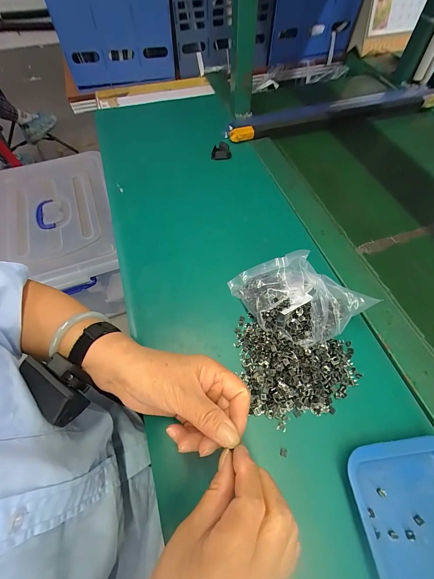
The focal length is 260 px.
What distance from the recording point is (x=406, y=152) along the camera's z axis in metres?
0.709

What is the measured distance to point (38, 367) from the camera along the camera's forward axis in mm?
237

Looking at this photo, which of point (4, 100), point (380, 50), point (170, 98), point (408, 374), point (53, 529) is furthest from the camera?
point (4, 100)

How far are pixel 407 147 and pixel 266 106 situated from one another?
0.408 m

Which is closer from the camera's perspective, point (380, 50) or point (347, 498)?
point (347, 498)

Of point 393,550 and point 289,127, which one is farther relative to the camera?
point 289,127

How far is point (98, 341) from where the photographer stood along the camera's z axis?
0.803 feet

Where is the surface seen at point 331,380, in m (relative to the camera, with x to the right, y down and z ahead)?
(0.132, 0.105, 0.298)

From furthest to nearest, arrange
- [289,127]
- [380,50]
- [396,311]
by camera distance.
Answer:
1. [380,50]
2. [289,127]
3. [396,311]

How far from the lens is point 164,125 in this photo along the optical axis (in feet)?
2.482

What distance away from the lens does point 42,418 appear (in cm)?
21.8

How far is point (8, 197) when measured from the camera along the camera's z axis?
3.372ft

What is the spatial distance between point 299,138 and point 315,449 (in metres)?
0.632

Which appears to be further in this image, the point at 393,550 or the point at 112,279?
the point at 112,279

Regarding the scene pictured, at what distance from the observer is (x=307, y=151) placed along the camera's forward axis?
0.665 m

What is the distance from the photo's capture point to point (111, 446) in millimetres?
297

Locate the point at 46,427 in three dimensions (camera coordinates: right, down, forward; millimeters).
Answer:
(-144, 117, 218)

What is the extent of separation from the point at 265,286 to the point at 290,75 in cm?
80.3

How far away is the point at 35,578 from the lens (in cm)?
17.1

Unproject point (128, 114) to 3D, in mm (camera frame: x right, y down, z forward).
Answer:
(-228, -451, 666)

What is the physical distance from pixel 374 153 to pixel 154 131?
0.629 meters

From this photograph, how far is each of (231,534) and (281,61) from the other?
102.0 cm

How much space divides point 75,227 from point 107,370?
0.867m
